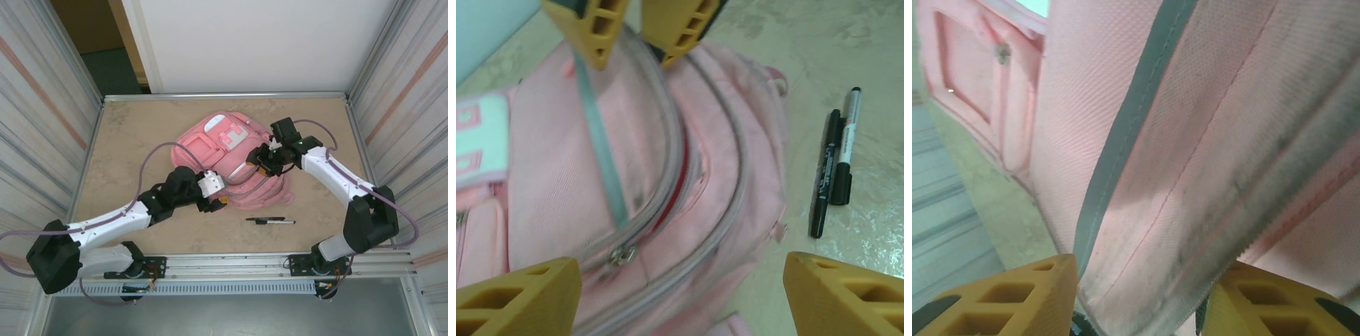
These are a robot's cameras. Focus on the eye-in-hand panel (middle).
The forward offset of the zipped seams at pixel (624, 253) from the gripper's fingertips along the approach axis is 3.9cm.
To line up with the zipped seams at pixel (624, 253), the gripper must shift left.
